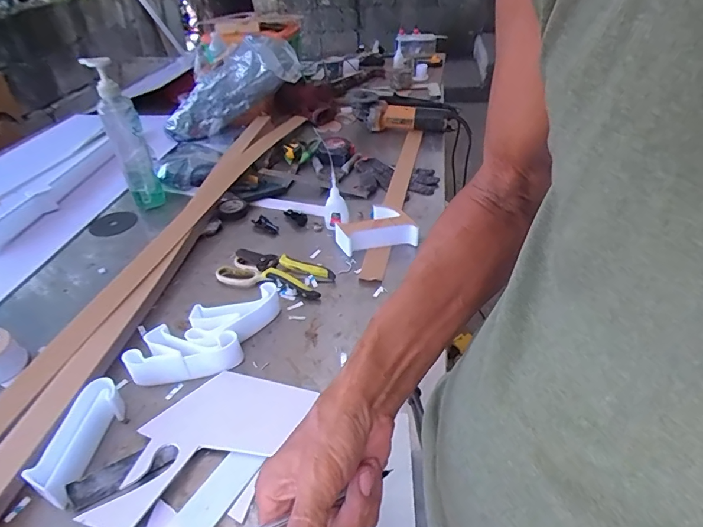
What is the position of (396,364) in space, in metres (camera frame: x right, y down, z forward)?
(0.033, 0.075, 0.322)

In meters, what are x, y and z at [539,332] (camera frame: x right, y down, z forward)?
(0.111, 0.041, 0.258)

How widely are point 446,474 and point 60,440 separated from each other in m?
0.405

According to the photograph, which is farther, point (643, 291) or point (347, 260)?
point (347, 260)

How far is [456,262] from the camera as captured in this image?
1.216 feet

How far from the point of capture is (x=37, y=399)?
526 millimetres

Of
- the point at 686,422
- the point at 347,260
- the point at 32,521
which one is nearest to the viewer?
the point at 686,422

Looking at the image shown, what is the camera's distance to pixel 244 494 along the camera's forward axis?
1.431 ft

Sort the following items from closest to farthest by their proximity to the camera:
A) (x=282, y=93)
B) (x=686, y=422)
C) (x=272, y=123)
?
(x=686, y=422)
(x=272, y=123)
(x=282, y=93)

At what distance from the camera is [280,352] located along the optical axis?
23.03 inches

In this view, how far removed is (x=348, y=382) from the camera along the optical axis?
301 millimetres

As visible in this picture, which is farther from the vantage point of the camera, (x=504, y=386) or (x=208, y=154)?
(x=208, y=154)

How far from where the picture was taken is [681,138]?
0.157m

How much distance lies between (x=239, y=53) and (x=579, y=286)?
3.692ft

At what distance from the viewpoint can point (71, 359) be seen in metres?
0.560

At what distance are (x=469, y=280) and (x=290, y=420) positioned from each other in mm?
271

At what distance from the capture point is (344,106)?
134.2 cm

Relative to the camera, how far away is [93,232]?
2.780ft

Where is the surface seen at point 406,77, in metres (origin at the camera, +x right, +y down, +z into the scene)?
(0.182, -0.620, 1.460)

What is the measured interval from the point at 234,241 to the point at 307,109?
0.726 m

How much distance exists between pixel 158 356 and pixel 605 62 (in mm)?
527

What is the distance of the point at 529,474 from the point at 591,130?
0.556ft
